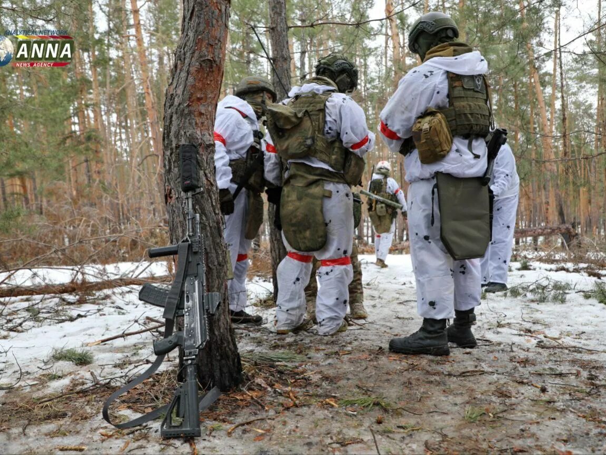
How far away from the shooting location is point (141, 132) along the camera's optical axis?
24.9 m

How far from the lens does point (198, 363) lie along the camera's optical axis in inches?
92.0

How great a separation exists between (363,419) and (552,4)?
467cm

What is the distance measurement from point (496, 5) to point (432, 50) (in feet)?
9.56

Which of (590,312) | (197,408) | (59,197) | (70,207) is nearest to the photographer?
(197,408)

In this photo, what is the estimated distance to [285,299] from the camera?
361 cm

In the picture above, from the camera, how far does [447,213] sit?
113 inches

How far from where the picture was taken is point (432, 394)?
7.47 feet

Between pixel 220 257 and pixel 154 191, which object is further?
pixel 154 191

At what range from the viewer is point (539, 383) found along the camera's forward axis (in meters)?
2.37

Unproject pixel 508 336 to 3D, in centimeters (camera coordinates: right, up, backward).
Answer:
(163, -86, -337)

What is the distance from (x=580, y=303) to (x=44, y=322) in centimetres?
538

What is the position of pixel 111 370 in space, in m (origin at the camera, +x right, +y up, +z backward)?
(-1.26, -0.94, -2.79)

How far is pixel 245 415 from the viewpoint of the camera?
2065 mm

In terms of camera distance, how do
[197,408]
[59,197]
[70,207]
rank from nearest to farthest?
[197,408]
[70,207]
[59,197]

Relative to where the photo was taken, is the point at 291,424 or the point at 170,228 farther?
the point at 170,228

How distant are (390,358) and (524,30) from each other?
4632mm

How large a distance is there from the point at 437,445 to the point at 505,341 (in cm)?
178

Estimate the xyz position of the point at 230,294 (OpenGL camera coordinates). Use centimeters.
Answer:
(-69, -64, -406)

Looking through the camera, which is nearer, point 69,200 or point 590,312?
point 590,312

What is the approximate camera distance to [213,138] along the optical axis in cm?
237

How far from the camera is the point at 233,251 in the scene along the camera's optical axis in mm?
4024

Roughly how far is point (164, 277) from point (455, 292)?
12.2 feet
